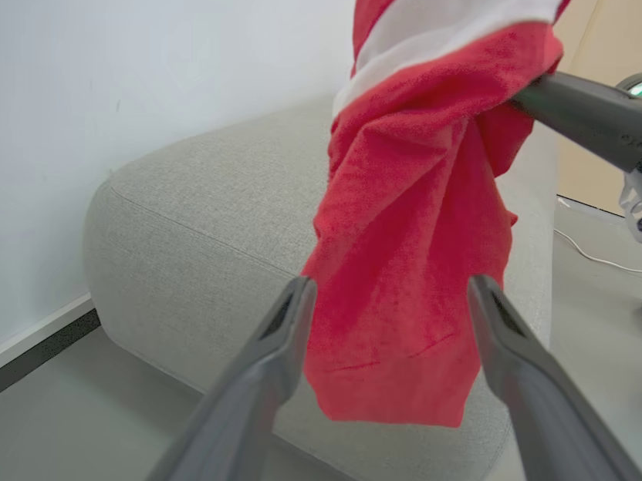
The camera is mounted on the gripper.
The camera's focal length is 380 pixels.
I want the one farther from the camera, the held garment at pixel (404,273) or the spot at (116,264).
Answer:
The spot at (116,264), by depth.
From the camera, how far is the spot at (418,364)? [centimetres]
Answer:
The spot at (418,364) sits about 17.1 centimetres away.
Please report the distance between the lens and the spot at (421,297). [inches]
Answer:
6.6 inches.
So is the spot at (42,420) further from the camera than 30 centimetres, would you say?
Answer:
yep
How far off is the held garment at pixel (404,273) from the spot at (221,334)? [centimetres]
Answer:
Roughly 30.0 centimetres.
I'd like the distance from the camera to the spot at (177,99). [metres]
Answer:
It's 0.675 metres away.
